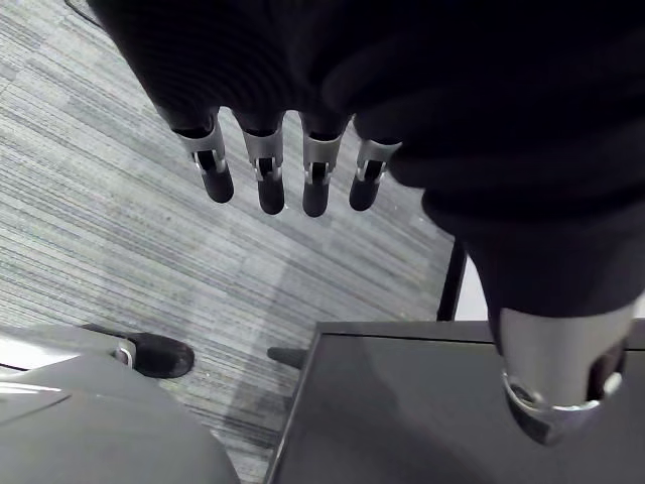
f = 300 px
### What's the camera-distance offset of the surface at (136, 205) beyond the surface at (243, 78) in inches?
about 19.2 in

### What is the distance between the camera and the surface at (329, 275) in inches?
about 28.5 in

### Find the distance between the surface at (527, 400) and the camera. I need it in inches.
about 3.3 in

### The surface at (625, 464) vs the surface at (397, 307), which is nearer the lens?
the surface at (625, 464)

### What's the camera depth reading for the surface at (308, 396) in inches?
about 16.0 in

### Taking depth into account, what's the distance between the surface at (329, 275) and the surface at (243, 78) in inches?
about 26.1 in

